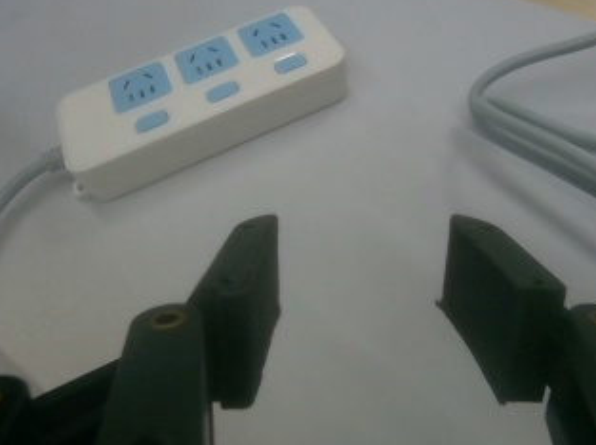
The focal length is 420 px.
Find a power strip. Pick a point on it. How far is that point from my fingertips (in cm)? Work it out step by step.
Where the fingertips would meet: pixel (359, 242), depth ≈ 11.2 cm
Power strip: pixel (183, 107), depth ≈ 23.0 cm
Ahead = object depth - fingertip depth = 23.0 - 11.2 = 11.8 cm
Right of the fingertips ≈ -8.8 cm
Down from the fingertips ≈ -6.8 cm
Total distance = √(ahead² + right² + down²) = √(11.8² + (-8.8)² + (-6.8)²) = 16.2 cm
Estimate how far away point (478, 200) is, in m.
0.212
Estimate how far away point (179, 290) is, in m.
0.204
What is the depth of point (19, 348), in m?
0.197
